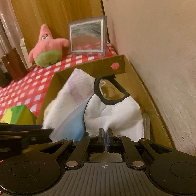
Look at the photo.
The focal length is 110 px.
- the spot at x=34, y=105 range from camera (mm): 344
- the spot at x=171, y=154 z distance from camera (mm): 60
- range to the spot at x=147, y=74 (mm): 198
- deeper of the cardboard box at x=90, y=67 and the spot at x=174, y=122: cardboard box at x=90, y=67
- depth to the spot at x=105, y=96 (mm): 287
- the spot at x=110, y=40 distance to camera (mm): 545
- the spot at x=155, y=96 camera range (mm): 180
